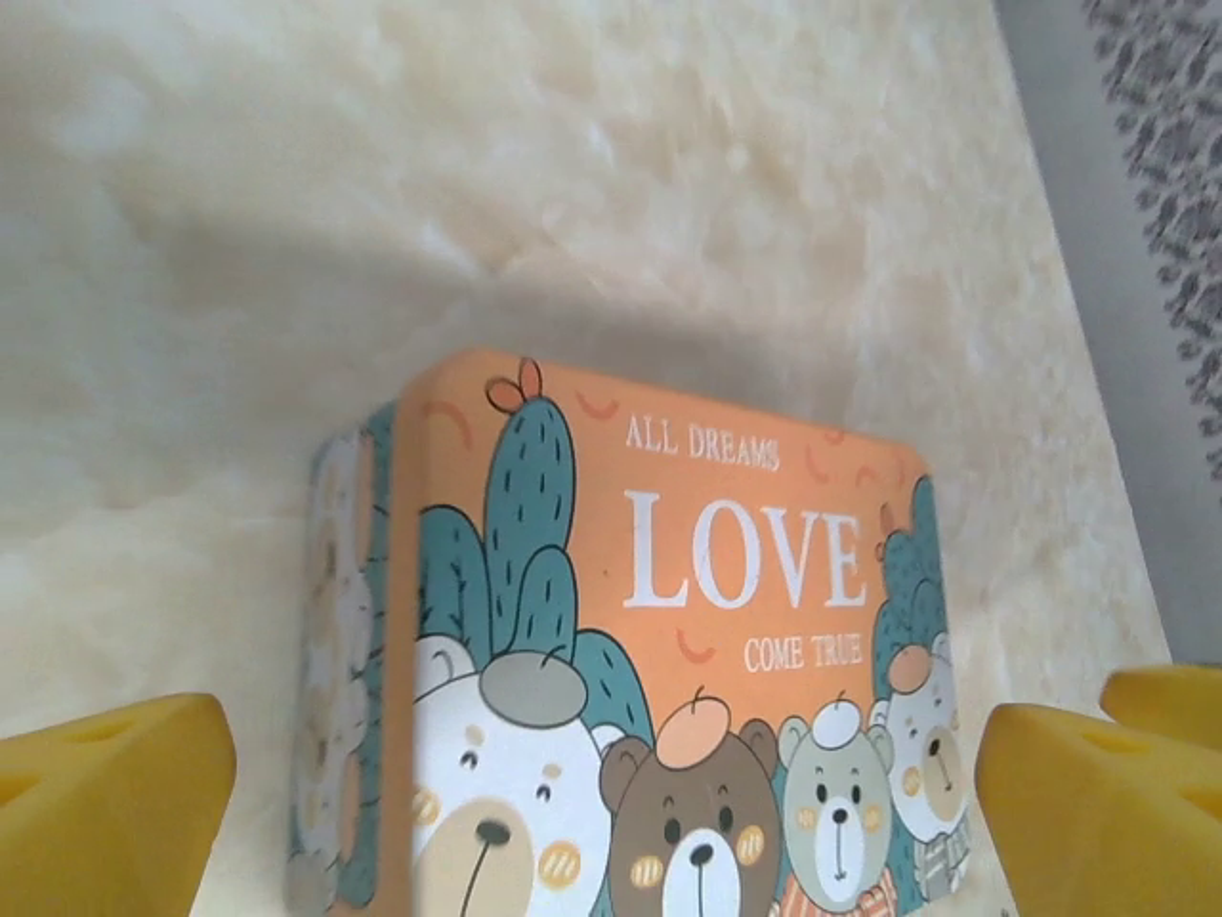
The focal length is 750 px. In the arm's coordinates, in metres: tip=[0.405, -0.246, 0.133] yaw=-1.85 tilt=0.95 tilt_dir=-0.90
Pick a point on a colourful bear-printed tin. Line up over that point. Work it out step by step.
Colourful bear-printed tin: pixel (625, 673)
Going straight down, the gripper lands at: (441, 719)
Offset right in the image ≈ 0.040 m
Offset up in the image ≈ 0.008 m
Image right, in the arm's axes = (cos(yaw), sin(yaw)) = (cos(-1.85), sin(-1.85)) = (-0.276, -0.961)
Image up, in the arm's axes = (-sin(yaw), cos(yaw)) = (0.961, -0.276)
Move = offset right × image right + offset up × image up = 0.040 × (-0.276, -0.961) + 0.008 × (0.961, -0.276) = (-0.003, -0.041) m
Goal = tip + move = (0.405, -0.246) + (-0.003, -0.041) = (0.402, -0.287) m
Distance to move = √((-0.003)² + (-0.041)²) = 0.041 m
Already lined up (within 0.02 m)? 0.041 ≥ 0.02, so no
